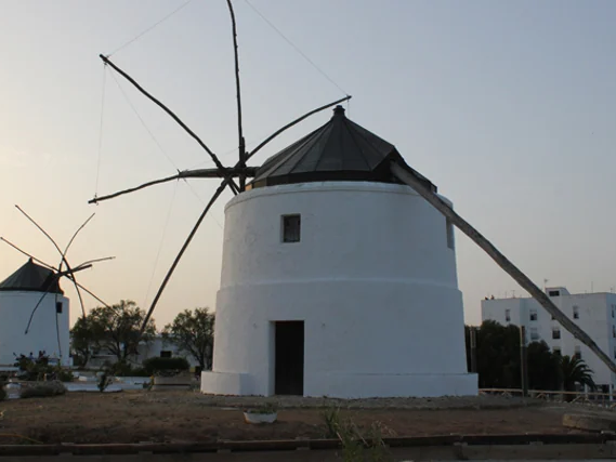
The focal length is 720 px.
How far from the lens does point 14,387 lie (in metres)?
18.1

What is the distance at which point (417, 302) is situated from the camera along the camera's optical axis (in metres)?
15.9

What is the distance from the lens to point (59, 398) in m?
16.6

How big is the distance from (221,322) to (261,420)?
6739 mm

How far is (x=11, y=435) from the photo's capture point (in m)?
9.87

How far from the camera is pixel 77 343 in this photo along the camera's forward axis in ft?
188

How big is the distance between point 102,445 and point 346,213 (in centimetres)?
839

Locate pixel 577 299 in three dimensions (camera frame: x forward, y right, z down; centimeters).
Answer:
(6310, 2339, 592)

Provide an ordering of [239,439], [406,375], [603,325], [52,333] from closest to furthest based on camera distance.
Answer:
[239,439] < [406,375] < [52,333] < [603,325]

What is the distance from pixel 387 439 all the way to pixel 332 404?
160 inches

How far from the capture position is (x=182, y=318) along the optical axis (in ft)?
179

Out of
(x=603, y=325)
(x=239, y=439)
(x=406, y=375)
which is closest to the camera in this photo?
(x=239, y=439)

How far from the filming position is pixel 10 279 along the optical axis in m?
40.3

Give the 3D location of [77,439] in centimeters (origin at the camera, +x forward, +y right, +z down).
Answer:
(976, -318, 288)

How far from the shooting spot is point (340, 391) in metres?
14.9

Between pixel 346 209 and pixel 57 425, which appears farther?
pixel 346 209

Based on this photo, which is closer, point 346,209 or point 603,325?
point 346,209

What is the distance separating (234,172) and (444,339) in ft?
26.0

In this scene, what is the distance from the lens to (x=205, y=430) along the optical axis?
10.3 meters

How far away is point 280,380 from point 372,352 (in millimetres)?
2599

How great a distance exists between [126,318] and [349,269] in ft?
132

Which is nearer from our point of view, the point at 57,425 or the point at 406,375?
the point at 57,425

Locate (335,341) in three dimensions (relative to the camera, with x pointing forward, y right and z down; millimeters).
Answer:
(15337, 577, 2360)
